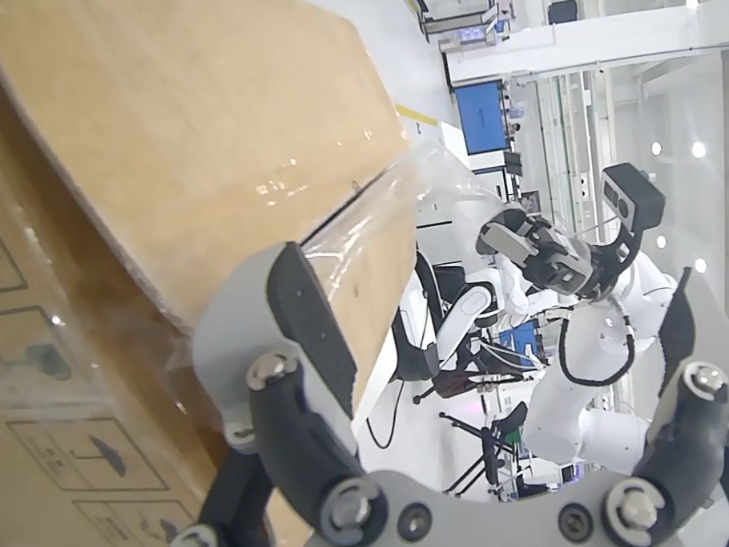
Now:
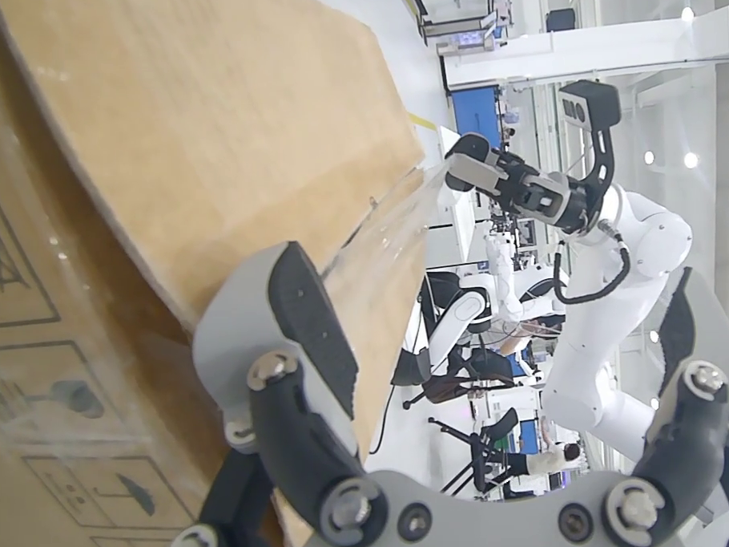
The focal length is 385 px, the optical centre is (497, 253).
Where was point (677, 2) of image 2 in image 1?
out of view
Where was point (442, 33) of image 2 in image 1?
[444, 29]
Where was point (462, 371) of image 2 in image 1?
[471, 366]
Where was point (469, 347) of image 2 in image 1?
[477, 342]
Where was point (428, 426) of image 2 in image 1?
[439, 421]
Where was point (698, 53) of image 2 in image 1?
[704, 40]
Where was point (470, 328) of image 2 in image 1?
[477, 322]
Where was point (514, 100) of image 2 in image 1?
[518, 95]
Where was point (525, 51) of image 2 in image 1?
[528, 45]
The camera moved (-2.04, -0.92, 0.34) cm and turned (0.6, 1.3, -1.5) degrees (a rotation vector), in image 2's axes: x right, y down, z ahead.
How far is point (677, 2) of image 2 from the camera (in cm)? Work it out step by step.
In image 1: out of view, so can't triangulate
Depth by eye: about 740.6 cm
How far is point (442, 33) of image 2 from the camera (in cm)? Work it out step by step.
In image 1: (444, 29)
Lens distortion: small
With the camera's turn undone = (444, 29) rotated by (-0.6, -1.3, 1.5) degrees = (441, 32)
Disparity in x = 441 - 442 = -1 px, too small to triangulate
Depth by eye: about 573.6 cm
